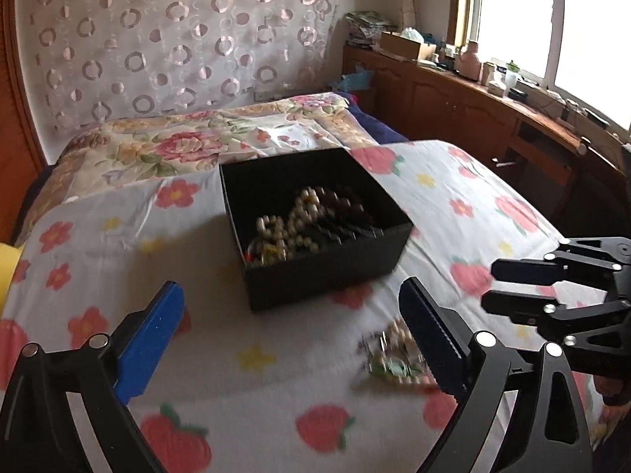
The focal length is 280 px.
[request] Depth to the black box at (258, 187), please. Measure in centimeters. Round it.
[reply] 27 centimeters
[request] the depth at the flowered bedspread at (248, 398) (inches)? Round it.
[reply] 6 inches
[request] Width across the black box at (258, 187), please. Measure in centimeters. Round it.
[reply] 14 centimeters
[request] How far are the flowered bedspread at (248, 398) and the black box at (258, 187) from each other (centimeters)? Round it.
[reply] 19 centimeters
